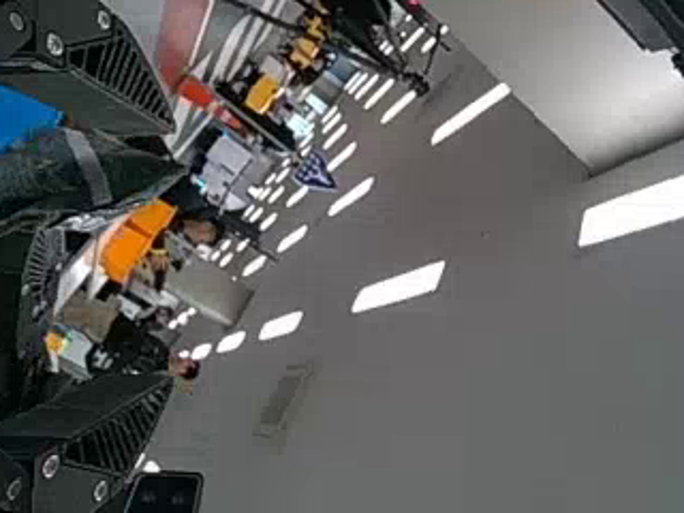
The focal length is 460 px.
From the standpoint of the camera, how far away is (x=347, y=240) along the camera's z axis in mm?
5689

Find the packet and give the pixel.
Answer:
(45, 176)

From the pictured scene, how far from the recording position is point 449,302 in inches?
123.12

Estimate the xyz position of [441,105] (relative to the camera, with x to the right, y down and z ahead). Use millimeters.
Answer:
(1274, -1937, 5930)

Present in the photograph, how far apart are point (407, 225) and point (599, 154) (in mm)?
2074

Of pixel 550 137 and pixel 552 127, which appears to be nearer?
pixel 552 127

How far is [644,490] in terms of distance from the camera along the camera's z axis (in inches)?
57.50

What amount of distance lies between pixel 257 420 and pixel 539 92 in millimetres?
3772

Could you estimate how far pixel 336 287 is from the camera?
501.3 cm

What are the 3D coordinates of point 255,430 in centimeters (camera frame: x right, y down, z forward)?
(-83.2, 167.7, 443.2)

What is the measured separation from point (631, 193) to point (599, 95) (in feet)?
1.736

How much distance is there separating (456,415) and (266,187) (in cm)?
848.7

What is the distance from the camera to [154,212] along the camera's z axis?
7.560 feet

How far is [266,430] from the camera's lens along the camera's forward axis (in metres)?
4.245

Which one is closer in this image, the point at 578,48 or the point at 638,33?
the point at 638,33

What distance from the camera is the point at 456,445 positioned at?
2.279 metres

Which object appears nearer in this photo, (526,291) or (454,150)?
(526,291)

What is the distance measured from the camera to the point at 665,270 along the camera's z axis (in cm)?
189.9
